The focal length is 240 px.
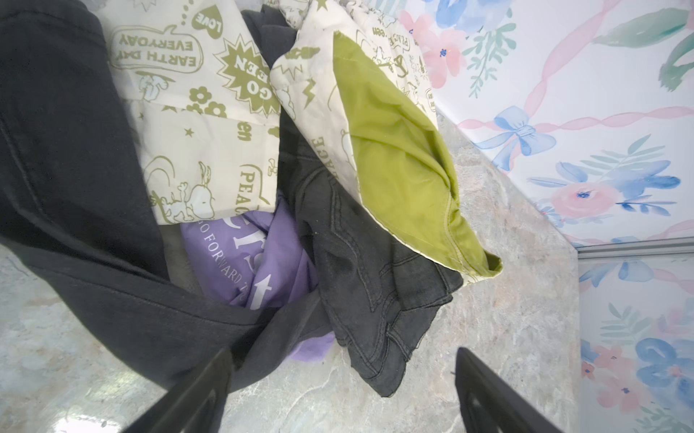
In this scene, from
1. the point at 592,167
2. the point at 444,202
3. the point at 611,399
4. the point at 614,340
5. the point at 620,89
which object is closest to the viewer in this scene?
the point at 444,202

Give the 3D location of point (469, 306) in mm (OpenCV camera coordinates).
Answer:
(231, 143, 438)

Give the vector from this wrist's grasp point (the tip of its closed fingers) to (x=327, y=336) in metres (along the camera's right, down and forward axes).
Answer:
(-0.016, 0.072, 0.183)

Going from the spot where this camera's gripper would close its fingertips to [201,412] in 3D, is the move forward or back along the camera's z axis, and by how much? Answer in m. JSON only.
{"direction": "back", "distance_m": 0.019}

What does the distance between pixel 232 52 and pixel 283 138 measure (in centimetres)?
7.6

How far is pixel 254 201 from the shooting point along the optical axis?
0.668ft

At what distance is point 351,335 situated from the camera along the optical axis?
8.95 inches

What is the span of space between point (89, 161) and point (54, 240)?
0.189 ft

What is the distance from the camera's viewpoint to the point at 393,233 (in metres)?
0.212

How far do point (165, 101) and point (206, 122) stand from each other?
0.034m

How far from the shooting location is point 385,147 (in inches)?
9.85

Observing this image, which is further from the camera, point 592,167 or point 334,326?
point 592,167

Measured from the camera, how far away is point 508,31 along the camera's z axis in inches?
14.98

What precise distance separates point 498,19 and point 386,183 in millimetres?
350

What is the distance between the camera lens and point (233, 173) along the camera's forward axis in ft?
0.668

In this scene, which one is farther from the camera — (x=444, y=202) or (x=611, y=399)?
(x=611, y=399)

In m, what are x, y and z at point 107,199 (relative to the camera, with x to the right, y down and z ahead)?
(-0.183, -0.016, 0.189)

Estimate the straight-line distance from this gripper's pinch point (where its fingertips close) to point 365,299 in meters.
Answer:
0.142

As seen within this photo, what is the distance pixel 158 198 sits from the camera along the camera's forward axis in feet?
0.657

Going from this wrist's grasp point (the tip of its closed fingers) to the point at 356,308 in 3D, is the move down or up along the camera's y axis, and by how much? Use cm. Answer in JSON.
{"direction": "down", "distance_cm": 2.4}

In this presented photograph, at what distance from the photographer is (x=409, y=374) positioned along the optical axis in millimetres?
348

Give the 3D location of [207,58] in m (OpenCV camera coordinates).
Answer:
(-0.113, -0.129, 0.205)

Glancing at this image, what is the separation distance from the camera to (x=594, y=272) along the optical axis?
2.375 ft

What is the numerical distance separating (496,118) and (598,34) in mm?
170

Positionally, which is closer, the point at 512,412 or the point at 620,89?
the point at 512,412

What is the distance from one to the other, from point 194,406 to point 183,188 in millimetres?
174

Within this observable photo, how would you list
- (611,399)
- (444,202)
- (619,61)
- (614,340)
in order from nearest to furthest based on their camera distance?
(444,202) < (619,61) < (611,399) < (614,340)
